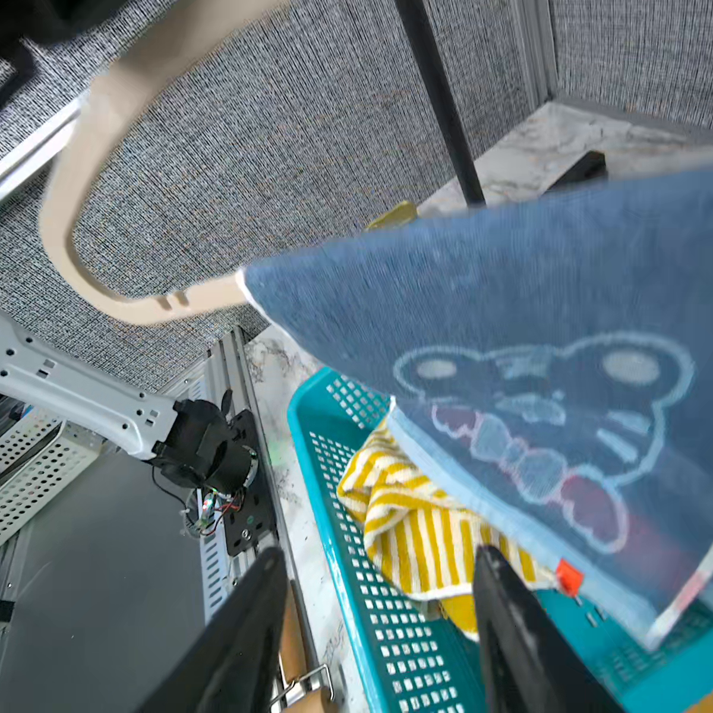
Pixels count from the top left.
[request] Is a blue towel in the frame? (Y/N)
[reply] Y.
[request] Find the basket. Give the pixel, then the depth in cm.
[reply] (398, 655), 30.0 cm
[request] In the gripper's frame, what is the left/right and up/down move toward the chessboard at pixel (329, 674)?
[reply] No chessboard in this image.
